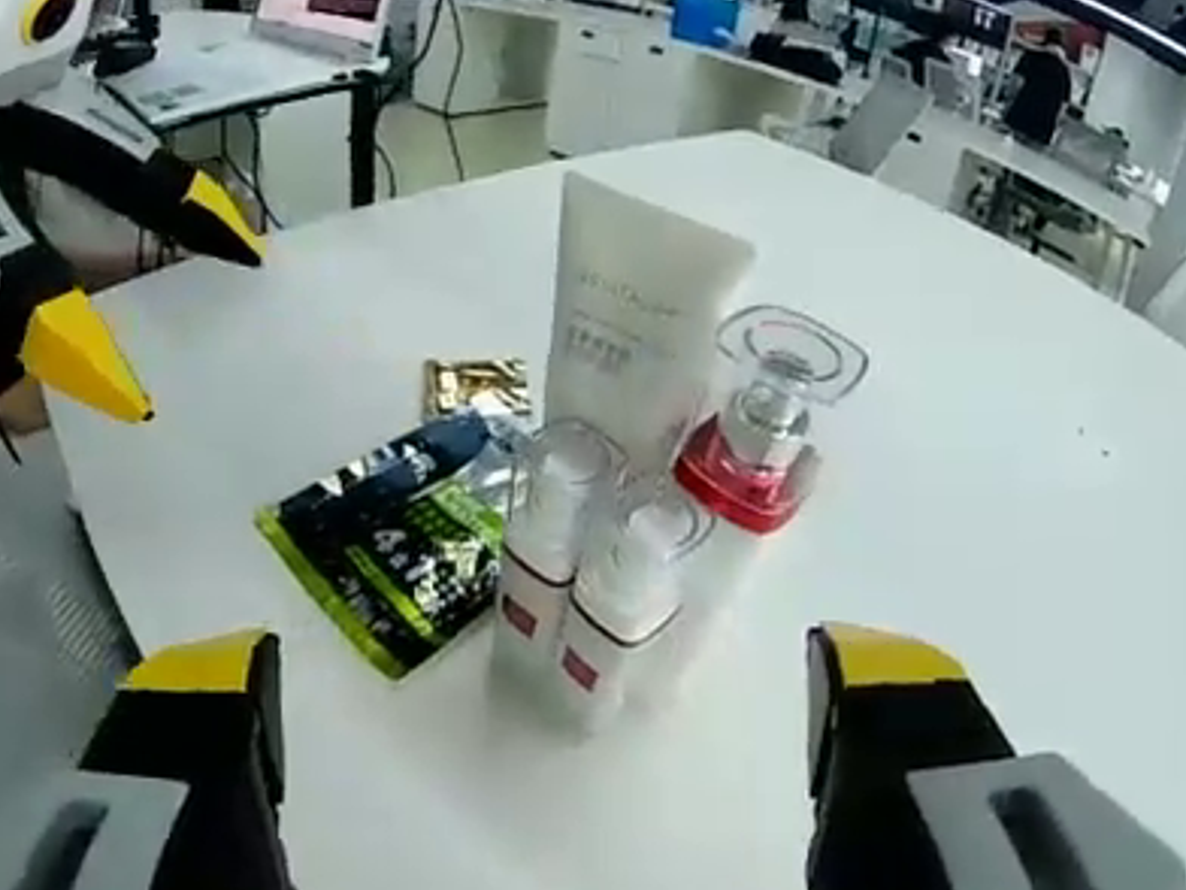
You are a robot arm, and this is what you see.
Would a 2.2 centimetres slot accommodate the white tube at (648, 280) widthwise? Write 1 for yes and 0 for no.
0
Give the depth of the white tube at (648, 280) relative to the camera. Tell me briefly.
Looks like 17.4 centimetres.
